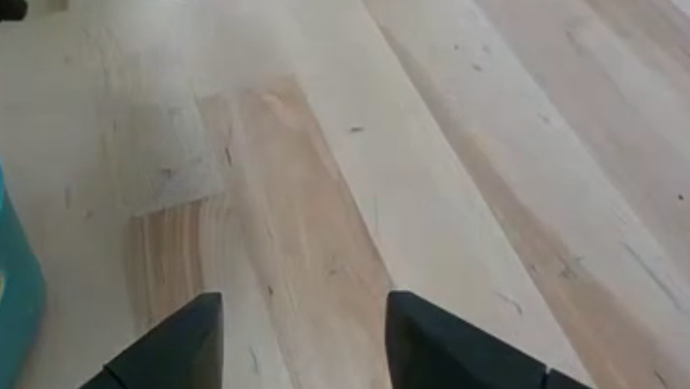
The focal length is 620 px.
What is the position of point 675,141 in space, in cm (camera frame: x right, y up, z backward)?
(12.1, 2.0, -24.9)

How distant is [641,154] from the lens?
0.245 metres

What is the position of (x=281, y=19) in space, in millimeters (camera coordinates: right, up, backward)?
(-30, 79, -279)

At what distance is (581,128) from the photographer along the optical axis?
250 millimetres

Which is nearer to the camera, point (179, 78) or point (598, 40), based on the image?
point (179, 78)

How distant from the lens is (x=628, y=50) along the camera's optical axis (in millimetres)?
274

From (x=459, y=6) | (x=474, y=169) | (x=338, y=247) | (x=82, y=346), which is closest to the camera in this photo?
(x=82, y=346)

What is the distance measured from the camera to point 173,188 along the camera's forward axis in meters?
0.226

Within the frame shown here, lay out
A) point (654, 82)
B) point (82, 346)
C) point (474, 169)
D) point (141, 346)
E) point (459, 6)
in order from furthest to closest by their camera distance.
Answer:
point (459, 6)
point (654, 82)
point (474, 169)
point (82, 346)
point (141, 346)

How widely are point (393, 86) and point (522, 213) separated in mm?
73

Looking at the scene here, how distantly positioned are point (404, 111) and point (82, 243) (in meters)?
0.134

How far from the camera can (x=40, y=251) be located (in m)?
0.209

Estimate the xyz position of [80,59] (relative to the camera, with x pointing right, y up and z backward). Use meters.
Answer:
(-0.118, 0.061, -0.262)

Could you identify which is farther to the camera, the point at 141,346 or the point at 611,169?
the point at 611,169

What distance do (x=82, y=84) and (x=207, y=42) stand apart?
0.058m

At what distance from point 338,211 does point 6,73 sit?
16.3 centimetres

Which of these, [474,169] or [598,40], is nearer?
[474,169]

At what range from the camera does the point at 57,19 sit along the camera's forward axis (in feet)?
0.903

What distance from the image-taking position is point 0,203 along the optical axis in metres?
0.153

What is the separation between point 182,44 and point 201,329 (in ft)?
0.687

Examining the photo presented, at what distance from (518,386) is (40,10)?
0.939ft

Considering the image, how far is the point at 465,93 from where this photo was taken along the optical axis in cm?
25.8

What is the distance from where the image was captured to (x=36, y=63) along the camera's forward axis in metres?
0.259
